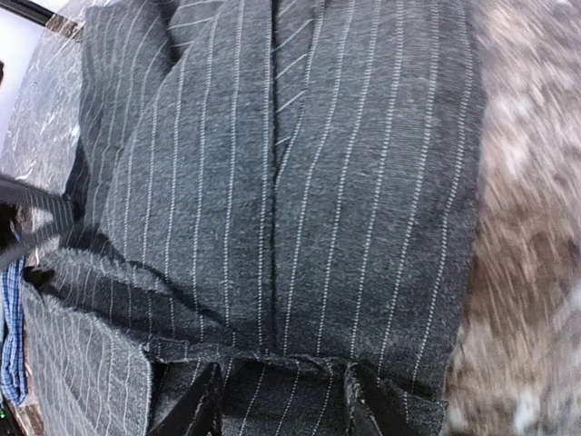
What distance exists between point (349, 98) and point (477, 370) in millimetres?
101

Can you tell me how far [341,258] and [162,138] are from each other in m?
0.093

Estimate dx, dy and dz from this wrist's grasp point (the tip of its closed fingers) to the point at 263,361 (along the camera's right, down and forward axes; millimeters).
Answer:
(-7, -1, 9)

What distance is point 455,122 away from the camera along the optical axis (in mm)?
87

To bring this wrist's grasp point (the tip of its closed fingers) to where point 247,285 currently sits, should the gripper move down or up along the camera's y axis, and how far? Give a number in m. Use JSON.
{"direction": "up", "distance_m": 0.027}

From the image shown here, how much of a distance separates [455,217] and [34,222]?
34.8cm

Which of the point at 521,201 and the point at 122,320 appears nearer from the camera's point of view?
the point at 521,201

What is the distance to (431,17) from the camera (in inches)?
3.56

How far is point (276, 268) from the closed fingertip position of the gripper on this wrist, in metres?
0.038

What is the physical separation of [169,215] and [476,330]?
122 millimetres

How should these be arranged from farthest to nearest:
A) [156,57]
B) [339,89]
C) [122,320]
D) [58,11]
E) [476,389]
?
[58,11], [156,57], [122,320], [339,89], [476,389]

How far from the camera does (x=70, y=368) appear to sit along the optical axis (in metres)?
0.139

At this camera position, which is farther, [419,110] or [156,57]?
[156,57]

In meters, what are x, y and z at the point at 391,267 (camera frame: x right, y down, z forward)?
(0.034, 0.015, 0.092)

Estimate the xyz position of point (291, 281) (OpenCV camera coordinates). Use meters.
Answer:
(0.003, 0.022, 0.107)

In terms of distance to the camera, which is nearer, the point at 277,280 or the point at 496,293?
the point at 496,293

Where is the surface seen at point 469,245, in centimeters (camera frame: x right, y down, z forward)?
(5.8, 0.8, 8.3)

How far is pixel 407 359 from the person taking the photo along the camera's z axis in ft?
0.284

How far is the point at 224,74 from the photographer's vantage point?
0.399 ft

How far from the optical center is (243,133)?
4.62 inches

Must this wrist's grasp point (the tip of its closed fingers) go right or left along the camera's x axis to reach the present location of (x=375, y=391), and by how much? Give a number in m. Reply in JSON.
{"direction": "right", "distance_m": 0.024}

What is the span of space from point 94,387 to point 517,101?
0.728 ft

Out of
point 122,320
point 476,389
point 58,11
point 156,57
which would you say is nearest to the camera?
point 476,389

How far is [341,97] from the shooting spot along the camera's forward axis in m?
0.104

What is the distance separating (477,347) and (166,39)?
8.20 inches

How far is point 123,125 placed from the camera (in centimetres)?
16.4

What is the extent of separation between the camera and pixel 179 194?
0.123m
